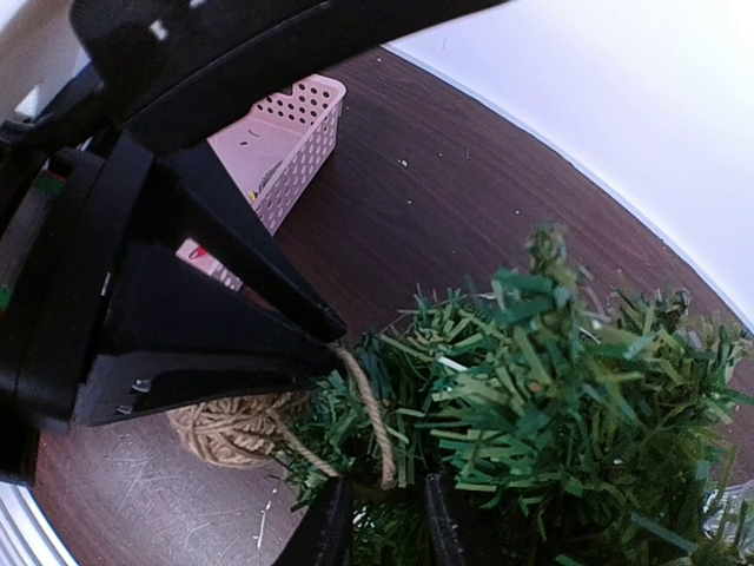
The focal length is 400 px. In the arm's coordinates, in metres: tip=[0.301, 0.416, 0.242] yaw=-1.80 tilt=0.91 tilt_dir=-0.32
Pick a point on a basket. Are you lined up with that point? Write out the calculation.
Basket: pixel (276, 147)
Going straight down, the gripper lands at: (386, 493)
Gap right in the image ≈ -0.100 m
Gap up in the image ≈ 0.339 m
Image right, in the arm's axes = (cos(yaw), sin(yaw)) = (cos(-1.80), sin(-1.80)) = (-0.227, -0.974)
Image up, in the arm's axes = (-sin(yaw), cos(yaw)) = (0.974, -0.227)
Move = gap right · image right + gap up · image up = -0.100 · (-0.227, -0.974) + 0.339 · (0.974, -0.227) = (0.353, 0.020) m
New position = tip + move = (0.301, 0.416) + (0.353, 0.020) = (0.654, 0.436) m
Length of the move = √(0.353² + 0.020²) = 0.354 m
Lined up (within 0.02 m)? 0.354 ≥ 0.02, so no
